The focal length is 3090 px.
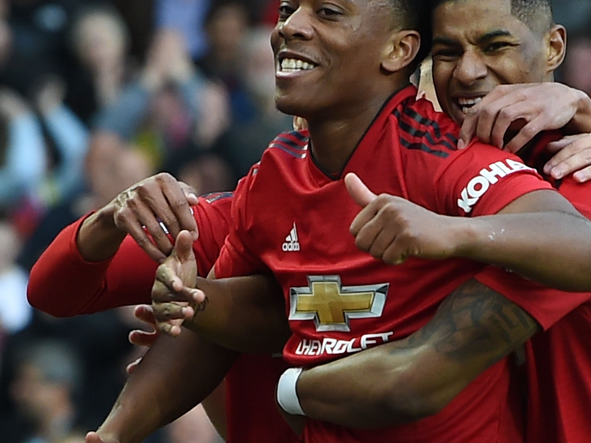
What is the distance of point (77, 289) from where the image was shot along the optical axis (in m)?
7.06

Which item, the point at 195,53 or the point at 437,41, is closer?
the point at 437,41

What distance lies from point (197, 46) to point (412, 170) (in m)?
9.81

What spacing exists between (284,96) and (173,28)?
9374mm

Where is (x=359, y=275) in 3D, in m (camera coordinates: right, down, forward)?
(0.12, 0.11, 6.05)

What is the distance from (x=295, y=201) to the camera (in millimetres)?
6372

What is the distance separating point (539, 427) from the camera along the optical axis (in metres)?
6.17

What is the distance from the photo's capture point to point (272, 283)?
22.1 ft

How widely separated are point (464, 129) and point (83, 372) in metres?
7.79

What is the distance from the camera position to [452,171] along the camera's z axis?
5.87 m

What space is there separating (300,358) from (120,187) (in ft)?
27.3

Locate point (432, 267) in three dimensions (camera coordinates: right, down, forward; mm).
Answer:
(265, 89, 5997)

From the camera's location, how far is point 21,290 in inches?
566

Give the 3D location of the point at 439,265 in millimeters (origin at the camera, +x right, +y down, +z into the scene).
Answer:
(279, 86, 5989)

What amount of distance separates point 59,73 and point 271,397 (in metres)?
8.49

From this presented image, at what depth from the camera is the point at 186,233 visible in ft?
20.4

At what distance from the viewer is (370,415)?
586 cm

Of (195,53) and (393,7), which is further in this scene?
(195,53)

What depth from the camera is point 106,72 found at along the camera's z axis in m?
15.5

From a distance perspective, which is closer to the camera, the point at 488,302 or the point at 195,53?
the point at 488,302

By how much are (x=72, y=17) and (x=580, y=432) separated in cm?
967
